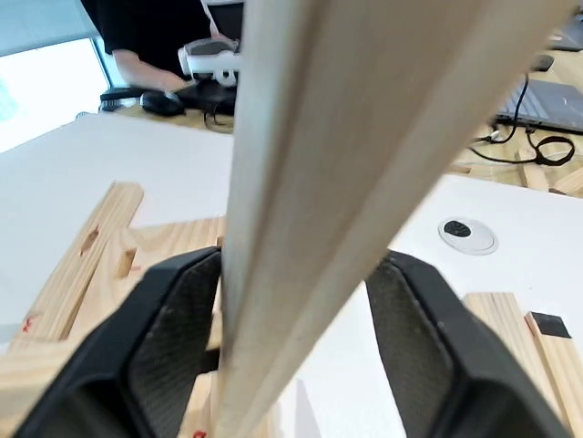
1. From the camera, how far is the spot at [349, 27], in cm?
The depth is 3.7 centimetres.
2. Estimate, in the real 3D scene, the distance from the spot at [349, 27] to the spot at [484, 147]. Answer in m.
Roughly 0.539 metres.
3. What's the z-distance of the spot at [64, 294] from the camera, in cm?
Roughly 22.9 centimetres from the viewpoint.
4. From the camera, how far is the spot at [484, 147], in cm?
Estimated at 46.1 centimetres.
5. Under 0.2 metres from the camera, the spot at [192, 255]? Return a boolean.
true
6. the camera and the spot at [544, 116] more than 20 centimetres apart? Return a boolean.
true
